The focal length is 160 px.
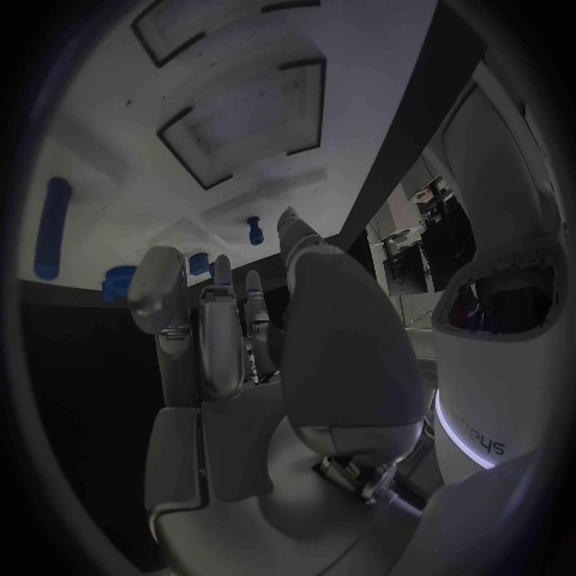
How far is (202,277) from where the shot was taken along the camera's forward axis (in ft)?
0.902

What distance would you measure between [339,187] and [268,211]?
75 mm

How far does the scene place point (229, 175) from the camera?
0.251 feet

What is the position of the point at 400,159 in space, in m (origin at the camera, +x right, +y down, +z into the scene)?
(0.117, -0.105, 0.119)

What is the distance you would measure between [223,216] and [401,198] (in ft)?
5.741

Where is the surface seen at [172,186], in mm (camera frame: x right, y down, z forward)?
(-76, -55, 85)

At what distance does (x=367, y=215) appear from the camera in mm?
238

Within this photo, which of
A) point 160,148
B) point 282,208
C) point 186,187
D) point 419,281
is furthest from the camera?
point 419,281

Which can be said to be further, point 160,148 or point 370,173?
point 370,173

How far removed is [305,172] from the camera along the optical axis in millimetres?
116

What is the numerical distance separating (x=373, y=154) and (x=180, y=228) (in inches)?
7.16

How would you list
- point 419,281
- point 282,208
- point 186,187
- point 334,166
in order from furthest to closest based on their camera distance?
point 419,281, point 282,208, point 334,166, point 186,187

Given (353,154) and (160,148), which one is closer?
(160,148)

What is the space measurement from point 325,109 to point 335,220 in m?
0.161

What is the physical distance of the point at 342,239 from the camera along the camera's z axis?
12.82 inches

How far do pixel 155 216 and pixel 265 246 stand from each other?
0.153 meters

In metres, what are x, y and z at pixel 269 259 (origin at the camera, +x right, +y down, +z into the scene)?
(-0.029, -0.043, 0.306)

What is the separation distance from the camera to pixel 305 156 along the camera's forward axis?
3.98 inches

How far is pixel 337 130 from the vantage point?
0.275 feet

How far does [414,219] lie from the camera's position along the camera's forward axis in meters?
1.268

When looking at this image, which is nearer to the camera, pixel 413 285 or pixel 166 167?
pixel 166 167

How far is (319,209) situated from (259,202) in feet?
0.240

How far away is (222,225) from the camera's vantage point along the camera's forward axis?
144mm
